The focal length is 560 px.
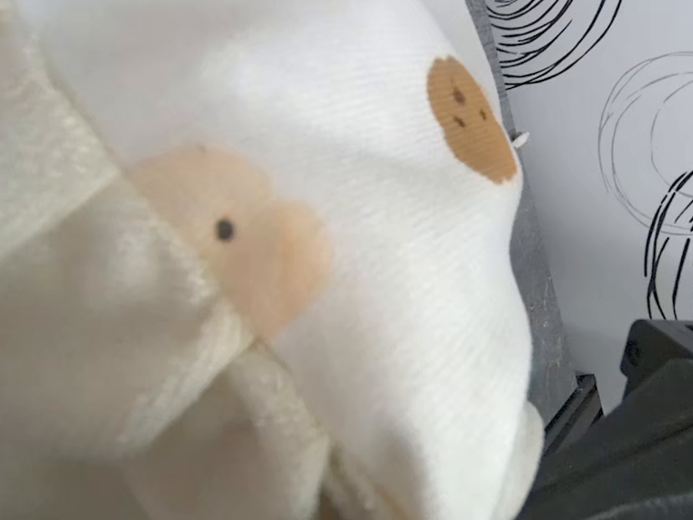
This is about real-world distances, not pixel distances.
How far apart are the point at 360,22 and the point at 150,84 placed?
4.2 centimetres

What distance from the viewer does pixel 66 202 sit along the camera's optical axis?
0.08 m

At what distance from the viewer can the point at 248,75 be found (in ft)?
0.30

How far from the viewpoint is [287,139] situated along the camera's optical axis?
0.299ft

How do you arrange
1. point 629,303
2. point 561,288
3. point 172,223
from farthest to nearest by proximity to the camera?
point 561,288 → point 629,303 → point 172,223

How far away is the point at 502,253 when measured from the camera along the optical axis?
4.40 inches

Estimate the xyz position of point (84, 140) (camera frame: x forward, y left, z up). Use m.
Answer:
(0.083, 0.035, 0.016)

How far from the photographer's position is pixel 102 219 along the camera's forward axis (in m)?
0.08

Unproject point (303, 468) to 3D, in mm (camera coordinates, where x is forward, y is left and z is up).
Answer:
(83, 5, -26)

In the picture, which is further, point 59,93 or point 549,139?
point 549,139

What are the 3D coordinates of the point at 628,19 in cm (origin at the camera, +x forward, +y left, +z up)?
(61.0, -34.0, 27.1)

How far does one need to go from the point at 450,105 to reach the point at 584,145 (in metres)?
0.63

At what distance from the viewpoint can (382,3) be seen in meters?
0.11

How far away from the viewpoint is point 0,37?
84 mm

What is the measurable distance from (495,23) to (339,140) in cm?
71.5

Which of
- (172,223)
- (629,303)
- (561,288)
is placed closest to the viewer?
(172,223)

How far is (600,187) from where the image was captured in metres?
0.66

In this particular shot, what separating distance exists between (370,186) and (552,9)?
69.4 cm

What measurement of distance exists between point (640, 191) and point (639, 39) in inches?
6.72

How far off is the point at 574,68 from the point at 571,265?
23.7cm

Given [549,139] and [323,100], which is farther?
[549,139]

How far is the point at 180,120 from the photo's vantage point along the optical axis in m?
0.09
